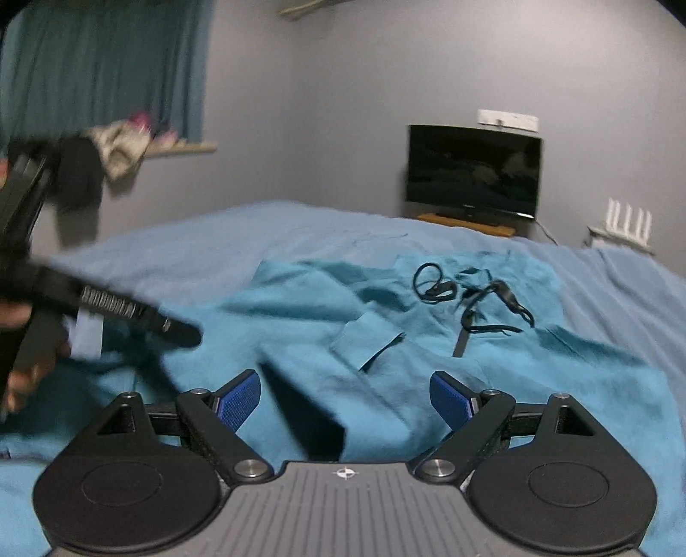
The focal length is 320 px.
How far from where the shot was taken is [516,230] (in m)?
1.61

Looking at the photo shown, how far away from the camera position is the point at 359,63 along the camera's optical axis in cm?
171.2

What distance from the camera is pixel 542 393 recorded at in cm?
26.6

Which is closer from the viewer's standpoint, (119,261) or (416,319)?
(416,319)

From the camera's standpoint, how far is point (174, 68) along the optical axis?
52.35 inches

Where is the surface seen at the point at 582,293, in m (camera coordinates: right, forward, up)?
(0.426, 0.479, 0.005)

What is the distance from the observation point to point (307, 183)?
2211 millimetres

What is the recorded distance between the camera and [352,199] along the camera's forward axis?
208.0cm

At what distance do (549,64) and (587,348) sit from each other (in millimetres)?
1790

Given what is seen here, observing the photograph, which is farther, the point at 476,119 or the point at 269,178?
the point at 269,178

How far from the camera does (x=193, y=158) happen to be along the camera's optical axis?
1.62 m

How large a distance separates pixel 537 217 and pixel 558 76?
0.86m

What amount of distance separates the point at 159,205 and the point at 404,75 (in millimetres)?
1635

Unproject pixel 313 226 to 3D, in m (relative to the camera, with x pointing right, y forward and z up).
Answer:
(-0.093, 0.787, 0.172)

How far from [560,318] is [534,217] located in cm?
130.0

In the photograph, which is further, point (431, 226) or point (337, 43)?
point (337, 43)

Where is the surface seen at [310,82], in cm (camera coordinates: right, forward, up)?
(-28.9, 192.2, 152.7)

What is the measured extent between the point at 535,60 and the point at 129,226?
240.2 cm

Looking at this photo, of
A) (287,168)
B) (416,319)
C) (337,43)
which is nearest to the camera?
(416,319)

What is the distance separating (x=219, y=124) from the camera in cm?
168.3

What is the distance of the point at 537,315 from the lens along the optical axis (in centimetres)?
39.0

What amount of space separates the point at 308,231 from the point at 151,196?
128.4cm

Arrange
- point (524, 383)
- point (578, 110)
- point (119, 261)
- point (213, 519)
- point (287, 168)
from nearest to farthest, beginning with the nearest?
point (213, 519) < point (524, 383) < point (119, 261) < point (578, 110) < point (287, 168)
